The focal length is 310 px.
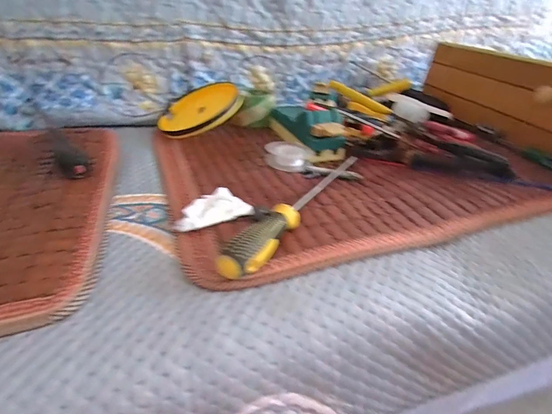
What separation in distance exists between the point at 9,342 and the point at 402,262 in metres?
0.318

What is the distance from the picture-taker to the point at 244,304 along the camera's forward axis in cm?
24.2

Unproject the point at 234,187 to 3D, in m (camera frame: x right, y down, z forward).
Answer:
(-0.054, -0.024, 0.388)

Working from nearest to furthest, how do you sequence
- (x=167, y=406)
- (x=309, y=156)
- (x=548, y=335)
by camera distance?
1. (x=167, y=406)
2. (x=548, y=335)
3. (x=309, y=156)

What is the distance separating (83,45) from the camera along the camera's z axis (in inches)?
20.91

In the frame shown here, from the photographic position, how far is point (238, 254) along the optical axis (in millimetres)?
242

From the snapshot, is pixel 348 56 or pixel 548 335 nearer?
pixel 548 335

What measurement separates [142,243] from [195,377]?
0.143 m

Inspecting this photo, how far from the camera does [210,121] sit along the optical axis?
501mm

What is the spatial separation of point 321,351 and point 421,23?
77.2cm

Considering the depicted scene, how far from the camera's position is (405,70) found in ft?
2.513

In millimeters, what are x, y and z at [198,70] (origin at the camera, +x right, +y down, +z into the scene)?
(-158, -272, 610)

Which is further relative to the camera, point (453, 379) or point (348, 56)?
point (348, 56)

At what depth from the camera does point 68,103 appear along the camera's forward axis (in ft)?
1.799

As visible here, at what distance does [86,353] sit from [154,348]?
0.146 feet

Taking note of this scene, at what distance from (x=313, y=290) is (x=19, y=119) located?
655 millimetres

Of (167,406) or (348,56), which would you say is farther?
(348,56)

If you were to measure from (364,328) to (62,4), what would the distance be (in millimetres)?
648

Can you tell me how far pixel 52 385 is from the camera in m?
0.180

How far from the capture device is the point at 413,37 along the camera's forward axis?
73.4cm

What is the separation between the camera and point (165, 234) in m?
0.308

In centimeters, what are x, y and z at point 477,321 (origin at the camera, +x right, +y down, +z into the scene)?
(17.2, 9.9, 28.5)

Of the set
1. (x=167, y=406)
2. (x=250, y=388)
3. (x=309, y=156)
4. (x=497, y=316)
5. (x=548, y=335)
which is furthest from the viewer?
(x=309, y=156)
